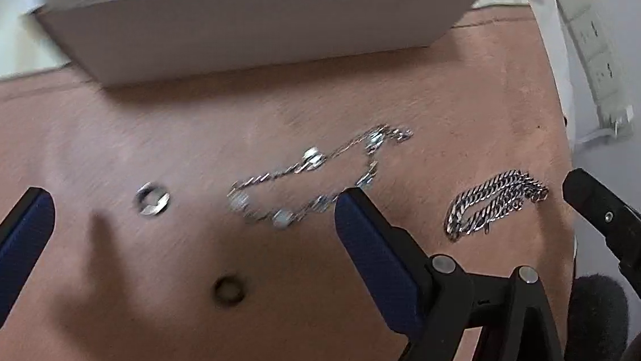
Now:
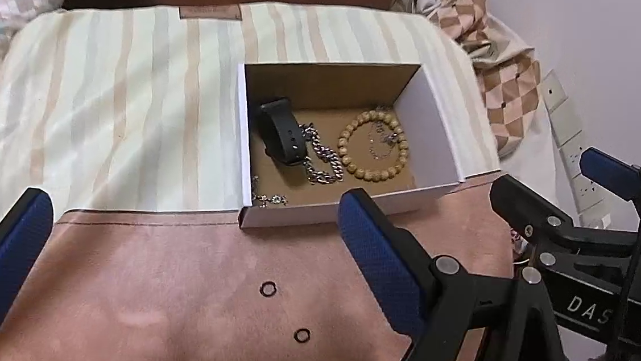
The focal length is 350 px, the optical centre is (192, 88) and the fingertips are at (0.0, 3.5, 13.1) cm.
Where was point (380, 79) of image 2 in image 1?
out of view
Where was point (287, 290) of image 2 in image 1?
[190, 199]
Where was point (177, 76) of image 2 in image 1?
out of view
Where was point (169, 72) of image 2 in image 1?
out of view
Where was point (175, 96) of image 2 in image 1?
out of view
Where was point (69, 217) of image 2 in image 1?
out of view
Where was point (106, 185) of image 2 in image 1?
out of view
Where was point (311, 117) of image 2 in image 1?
out of view
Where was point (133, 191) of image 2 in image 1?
out of view
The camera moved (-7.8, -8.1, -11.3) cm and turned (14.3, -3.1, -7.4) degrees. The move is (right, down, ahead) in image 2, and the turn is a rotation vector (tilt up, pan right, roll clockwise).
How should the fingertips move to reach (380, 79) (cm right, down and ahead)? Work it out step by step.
Match in image 1: out of view, so can't triangulate
Estimated depth ≈ 29.4 cm
Right of the camera ≈ 17.6 cm
Down from the camera ≈ -0.9 cm
Offset = (right, down, depth) − fingertips = (17.6, -0.9, 29.4) − (0.0, 3.5, 13.1) = (17.6, -4.4, 16.3) cm
Between the fingers? no
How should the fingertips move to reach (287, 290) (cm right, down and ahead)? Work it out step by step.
Match in image 1: (190, 199)
Lens distortion: too large to triangulate
Estimated depth ≈ 24.1 cm
Right of the camera ≈ 7.6 cm
Down from the camera ≈ 16.2 cm
Offset = (right, down, depth) − fingertips = (7.6, 16.2, 24.1) − (0.0, 3.5, 13.1) = (7.6, 12.7, 11.0) cm
Between the fingers? no
